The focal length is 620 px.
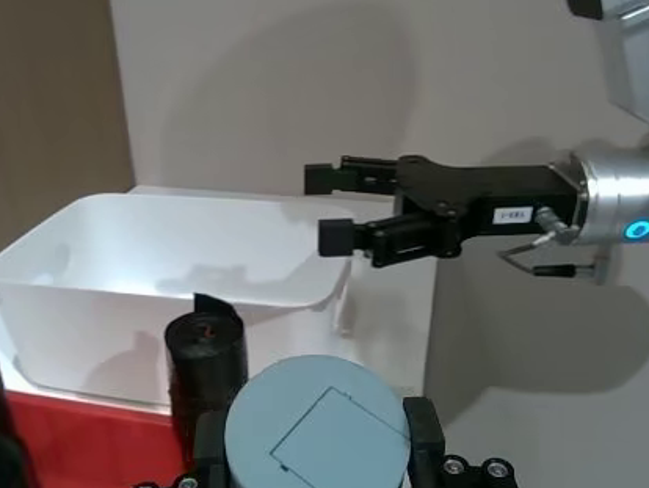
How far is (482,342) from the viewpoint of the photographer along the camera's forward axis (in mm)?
1036

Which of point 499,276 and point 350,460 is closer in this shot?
point 350,460

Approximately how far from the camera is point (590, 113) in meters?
0.84

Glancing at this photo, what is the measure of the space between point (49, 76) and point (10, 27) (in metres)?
0.09

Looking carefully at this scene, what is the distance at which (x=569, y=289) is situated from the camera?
96.8 centimetres

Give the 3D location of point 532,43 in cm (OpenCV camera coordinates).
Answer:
(27.1, -26.3, 81.4)

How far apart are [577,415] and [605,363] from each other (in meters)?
0.11

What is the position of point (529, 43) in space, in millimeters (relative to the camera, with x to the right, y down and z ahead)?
(267, -263, 814)

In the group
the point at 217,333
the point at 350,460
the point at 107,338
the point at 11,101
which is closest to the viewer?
the point at 350,460

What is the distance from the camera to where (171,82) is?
92.6 centimetres

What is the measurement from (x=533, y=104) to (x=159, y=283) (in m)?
0.55

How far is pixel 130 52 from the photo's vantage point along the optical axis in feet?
3.01

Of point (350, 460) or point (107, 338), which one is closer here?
point (350, 460)

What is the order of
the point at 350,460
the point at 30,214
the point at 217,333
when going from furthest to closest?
the point at 30,214
the point at 217,333
the point at 350,460

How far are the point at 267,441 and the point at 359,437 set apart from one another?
25 millimetres

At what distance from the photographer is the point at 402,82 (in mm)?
864

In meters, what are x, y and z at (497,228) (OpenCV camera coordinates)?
(0.094, -0.009, 0.342)

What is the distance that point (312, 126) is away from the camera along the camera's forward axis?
2.998 ft

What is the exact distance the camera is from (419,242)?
318 millimetres

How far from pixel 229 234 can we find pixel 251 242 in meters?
0.03

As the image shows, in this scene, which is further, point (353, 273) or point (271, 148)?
point (271, 148)

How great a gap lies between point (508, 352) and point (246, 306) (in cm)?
69.0

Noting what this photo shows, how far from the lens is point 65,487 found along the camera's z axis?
0.44 metres
